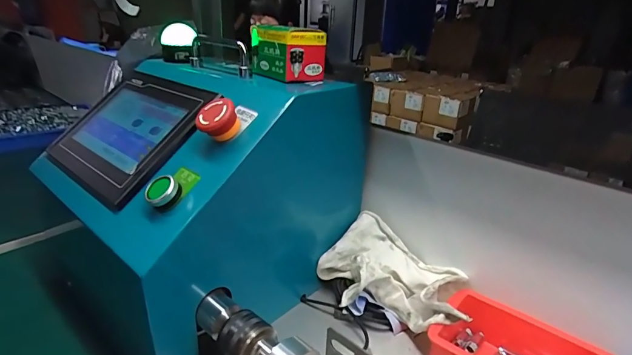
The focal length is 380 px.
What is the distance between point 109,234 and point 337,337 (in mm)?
222

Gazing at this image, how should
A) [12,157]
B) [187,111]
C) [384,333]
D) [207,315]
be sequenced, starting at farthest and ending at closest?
[12,157], [384,333], [187,111], [207,315]

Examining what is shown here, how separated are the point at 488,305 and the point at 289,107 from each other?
297mm

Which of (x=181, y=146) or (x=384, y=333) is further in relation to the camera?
(x=384, y=333)

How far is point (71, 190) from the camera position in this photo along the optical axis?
0.390m

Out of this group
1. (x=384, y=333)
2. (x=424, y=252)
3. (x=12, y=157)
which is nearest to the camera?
(x=384, y=333)

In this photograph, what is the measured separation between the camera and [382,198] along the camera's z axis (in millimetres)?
487

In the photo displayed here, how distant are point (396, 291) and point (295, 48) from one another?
29.3 centimetres

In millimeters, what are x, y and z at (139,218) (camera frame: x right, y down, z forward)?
(-153, 36, 329)

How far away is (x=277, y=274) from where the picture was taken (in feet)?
1.668

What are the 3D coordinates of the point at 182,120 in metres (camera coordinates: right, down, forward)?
(-0.134, -0.058, 0.382)

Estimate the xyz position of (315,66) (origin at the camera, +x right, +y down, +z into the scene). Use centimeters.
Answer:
(0.0, -12.1, 41.2)

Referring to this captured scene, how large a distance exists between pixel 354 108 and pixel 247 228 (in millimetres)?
193

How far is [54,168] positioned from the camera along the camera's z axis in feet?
1.404

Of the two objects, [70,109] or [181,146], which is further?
[70,109]

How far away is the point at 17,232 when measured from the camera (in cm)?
62.1

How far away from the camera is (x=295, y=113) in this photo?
1.185 feet

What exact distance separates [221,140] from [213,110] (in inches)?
1.11

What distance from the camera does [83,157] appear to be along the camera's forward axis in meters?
0.419

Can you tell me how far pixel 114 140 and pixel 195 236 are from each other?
140 millimetres

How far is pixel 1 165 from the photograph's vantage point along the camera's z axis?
34.56 inches

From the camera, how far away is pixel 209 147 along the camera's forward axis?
0.354 metres

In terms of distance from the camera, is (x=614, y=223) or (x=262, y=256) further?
(x=262, y=256)
